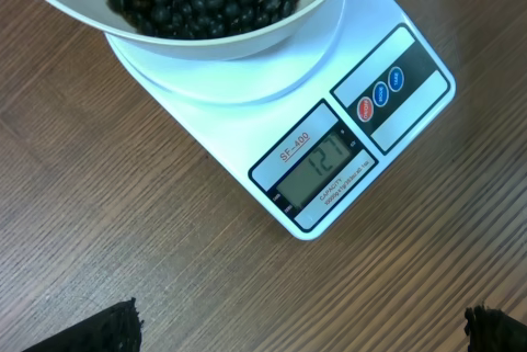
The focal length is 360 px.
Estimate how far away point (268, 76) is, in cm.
20.8
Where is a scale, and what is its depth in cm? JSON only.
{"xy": [306, 113], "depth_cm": 22.1}
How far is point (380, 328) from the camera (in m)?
0.257
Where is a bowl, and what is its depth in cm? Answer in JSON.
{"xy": [188, 48], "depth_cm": 13.6}
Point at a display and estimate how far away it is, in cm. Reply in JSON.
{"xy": [330, 154], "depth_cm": 22.8}
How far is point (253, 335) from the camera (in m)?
0.245
